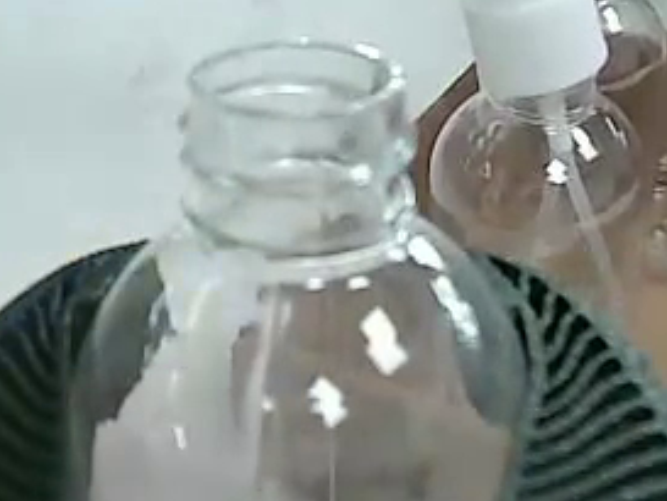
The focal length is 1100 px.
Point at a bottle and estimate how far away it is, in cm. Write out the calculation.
Position in the image: (296, 387)
Edge pixels: (81, 361), (521, 361)
Size in pixels = 521 - 81 = 440 px
Physical size ≈ 4.2 cm
Distance = focal length · physical size / size in pixels = 1100 · 4.2 / 440 = 10.5 cm
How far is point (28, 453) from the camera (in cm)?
9.3
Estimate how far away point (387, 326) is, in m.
0.101
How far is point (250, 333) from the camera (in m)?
0.100
